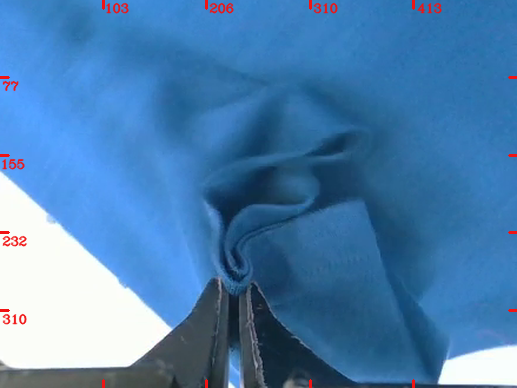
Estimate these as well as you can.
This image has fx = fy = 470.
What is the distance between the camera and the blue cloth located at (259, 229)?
0.171m.

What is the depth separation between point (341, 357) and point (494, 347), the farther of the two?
0.041m.

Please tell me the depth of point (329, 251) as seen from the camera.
0.170m.

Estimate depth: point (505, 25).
0.148m.

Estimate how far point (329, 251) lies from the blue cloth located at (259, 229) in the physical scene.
0.027m.

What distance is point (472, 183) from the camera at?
0.176m.

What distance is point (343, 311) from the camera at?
0.170m.

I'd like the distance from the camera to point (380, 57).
0.163m.

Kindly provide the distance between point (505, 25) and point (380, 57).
0.037m.

